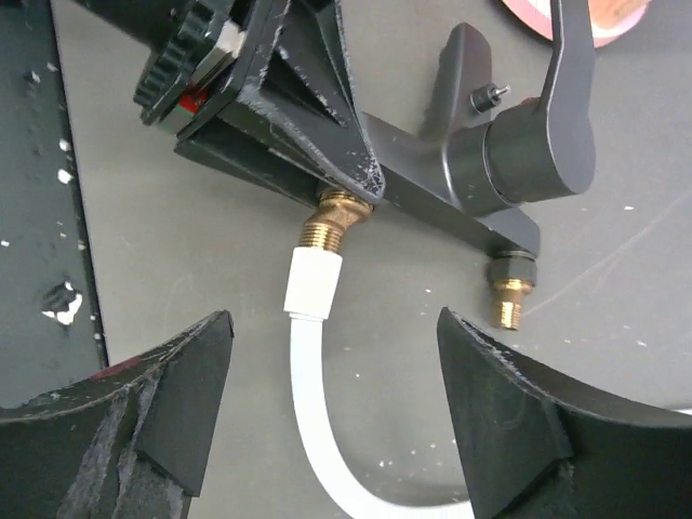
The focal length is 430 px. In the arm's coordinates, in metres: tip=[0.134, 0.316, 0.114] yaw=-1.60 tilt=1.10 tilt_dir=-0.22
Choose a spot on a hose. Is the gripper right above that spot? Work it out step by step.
Hose: at (308, 380)
Going straight down, the gripper lands at: (310, 324)
Error right in the image ≈ 0.002 m
Error up in the image ≈ -0.023 m
Image right, in the arm's axes = (cos(yaw), sin(yaw)) = (cos(-1.60), sin(-1.60)) = (-0.029, -1.000)
Image up, in the arm's axes = (-sin(yaw), cos(yaw)) = (1.000, -0.029)
Move = error right * image right + error up * image up = 0.002 * (-0.029, -1.000) + (-0.023) * (1.000, -0.029) = (-0.023, -0.001) m
Target = tip + move = (0.134, 0.316) + (-0.023, -0.001) = (0.111, 0.315) m
Length of the move = sqrt((-0.023)^2 + (-0.001)^2) = 0.023 m
Lined up (within 0.02 m)? 0.023 >= 0.02, so no
